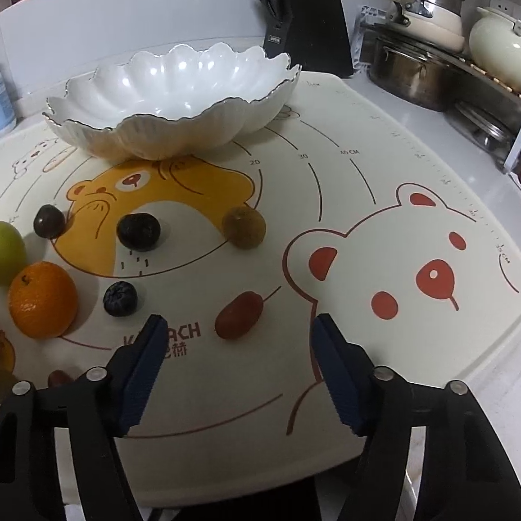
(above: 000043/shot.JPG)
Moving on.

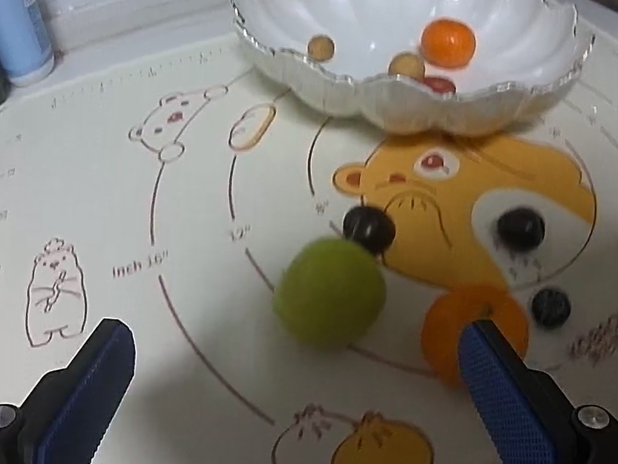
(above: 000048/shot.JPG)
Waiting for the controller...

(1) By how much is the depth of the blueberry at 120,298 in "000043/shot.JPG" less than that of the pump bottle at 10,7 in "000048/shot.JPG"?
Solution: 205 millimetres
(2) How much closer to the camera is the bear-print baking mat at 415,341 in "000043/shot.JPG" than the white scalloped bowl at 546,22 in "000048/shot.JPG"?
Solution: 200 millimetres
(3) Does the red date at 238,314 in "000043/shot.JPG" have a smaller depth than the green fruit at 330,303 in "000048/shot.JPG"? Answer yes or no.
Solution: yes
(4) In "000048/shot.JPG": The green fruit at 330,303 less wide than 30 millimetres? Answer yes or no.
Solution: no
